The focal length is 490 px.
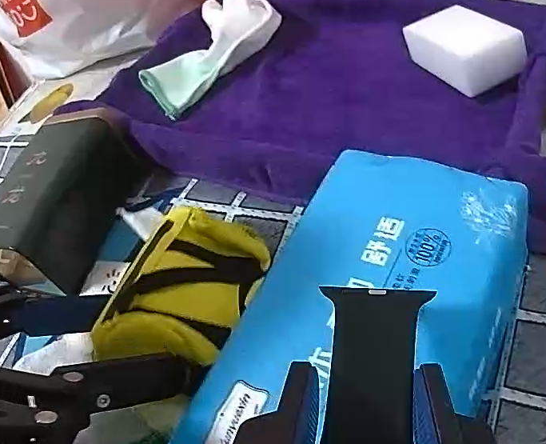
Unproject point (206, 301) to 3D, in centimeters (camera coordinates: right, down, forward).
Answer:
(-3.0, 3.5, 21.8)

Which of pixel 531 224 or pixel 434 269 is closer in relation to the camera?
pixel 434 269

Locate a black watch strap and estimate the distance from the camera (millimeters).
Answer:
(368, 388), 115 millimeters

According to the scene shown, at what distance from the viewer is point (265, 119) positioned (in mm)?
349

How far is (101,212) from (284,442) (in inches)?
10.67

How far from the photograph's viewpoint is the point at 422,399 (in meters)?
0.10

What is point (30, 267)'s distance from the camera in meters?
0.28

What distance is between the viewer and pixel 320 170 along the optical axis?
255mm

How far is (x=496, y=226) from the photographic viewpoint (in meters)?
0.17

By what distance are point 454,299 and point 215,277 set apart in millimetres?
113

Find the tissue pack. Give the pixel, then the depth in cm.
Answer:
(394, 268), 17.0 cm

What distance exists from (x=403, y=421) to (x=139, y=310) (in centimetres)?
13.9

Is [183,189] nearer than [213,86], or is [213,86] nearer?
[183,189]

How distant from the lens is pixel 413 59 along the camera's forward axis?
1.115 ft

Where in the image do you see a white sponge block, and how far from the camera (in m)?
(468,43), 0.280 m

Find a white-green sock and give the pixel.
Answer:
(219,43)

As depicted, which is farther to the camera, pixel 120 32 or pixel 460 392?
pixel 120 32

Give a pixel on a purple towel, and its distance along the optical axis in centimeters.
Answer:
[356, 84], 34.6 centimeters

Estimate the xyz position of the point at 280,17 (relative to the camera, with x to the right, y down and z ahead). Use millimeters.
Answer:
(1, -176, 399)

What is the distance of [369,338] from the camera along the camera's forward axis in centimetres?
12.4

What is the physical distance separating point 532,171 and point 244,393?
0.532 feet

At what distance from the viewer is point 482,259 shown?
162mm
